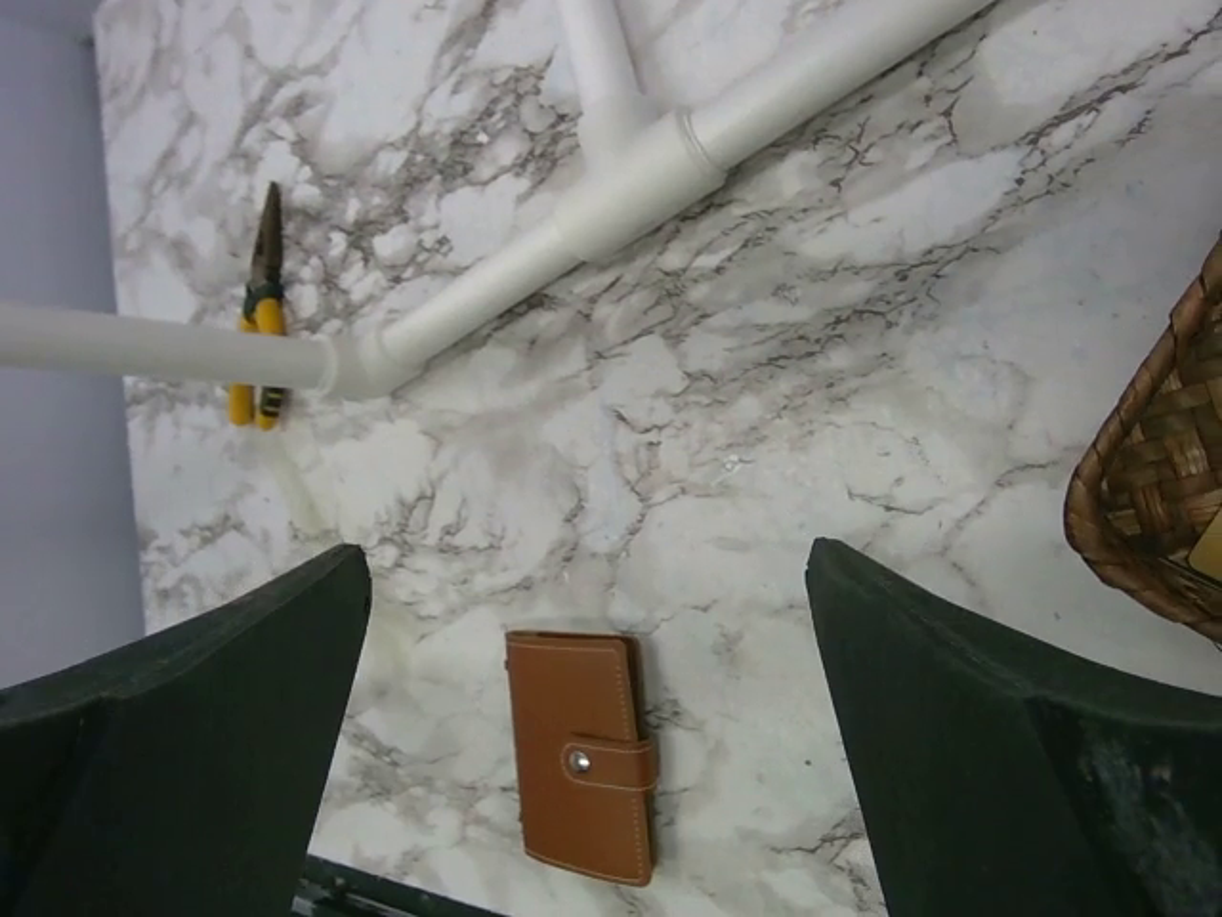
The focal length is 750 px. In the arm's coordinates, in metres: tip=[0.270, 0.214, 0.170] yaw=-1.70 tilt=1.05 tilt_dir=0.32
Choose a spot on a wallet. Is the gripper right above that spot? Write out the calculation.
Wallet: at (587, 759)
Spot straight below the gripper: (858, 523)
Gap right in the picture ≈ -0.114 m
Gap up in the picture ≈ -0.105 m
Picture right, in the arm's axes = (cos(yaw), sin(yaw)) = (cos(-1.70), sin(-1.70)) = (-0.129, -0.992)
Picture up, in the arm's axes = (-sin(yaw), cos(yaw)) = (0.992, -0.129)
Move = gap right × picture right + gap up × picture up = -0.114 × (-0.129, -0.992) + (-0.105) × (0.992, -0.129) = (-0.089, 0.127) m
New position = tip + move = (0.270, 0.214) + (-0.089, 0.127) = (0.181, 0.341) m
Distance to move = √((-0.089)² + 0.127²) = 0.155 m
Lined up (within 0.02 m)? 0.155 ≥ 0.02, so no
